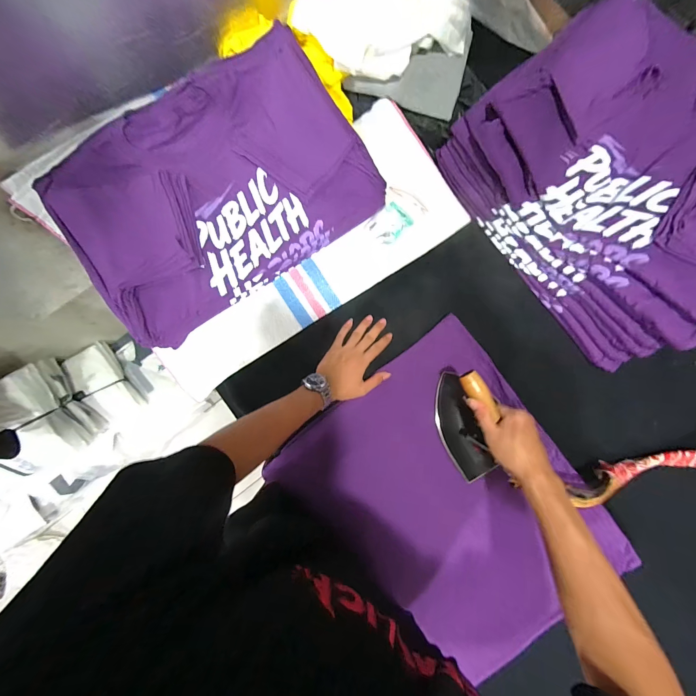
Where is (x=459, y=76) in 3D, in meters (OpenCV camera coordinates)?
(0.230, -0.561, 0.641)

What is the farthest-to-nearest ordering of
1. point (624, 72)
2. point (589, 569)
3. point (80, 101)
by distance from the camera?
point (80, 101), point (624, 72), point (589, 569)

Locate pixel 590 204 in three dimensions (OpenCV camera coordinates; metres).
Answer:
(0.436, -0.258, 0.557)

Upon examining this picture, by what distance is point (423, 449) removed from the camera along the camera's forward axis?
1.982ft

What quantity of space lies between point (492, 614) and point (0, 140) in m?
1.23

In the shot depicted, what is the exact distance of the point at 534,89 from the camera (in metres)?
0.48

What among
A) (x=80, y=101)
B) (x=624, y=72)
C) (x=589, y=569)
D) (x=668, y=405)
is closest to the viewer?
(x=589, y=569)

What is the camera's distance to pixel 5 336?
935mm

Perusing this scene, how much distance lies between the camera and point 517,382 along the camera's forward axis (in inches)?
25.44

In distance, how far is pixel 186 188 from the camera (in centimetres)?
56.9

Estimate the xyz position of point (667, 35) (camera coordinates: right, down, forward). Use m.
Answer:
(0.500, -0.489, 0.485)

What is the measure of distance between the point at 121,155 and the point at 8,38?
0.19 meters

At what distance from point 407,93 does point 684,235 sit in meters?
0.54

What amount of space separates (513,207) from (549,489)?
0.48 m

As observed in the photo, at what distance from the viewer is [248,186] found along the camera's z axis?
1.935ft

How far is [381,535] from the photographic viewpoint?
0.58 meters

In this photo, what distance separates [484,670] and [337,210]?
883 millimetres

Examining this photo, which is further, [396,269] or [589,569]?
[396,269]

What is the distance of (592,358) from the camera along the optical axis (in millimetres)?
613

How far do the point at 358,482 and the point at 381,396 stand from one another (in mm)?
173

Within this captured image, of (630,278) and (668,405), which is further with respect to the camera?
(668,405)

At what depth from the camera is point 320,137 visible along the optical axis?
55.9 cm

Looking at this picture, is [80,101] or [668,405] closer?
[80,101]
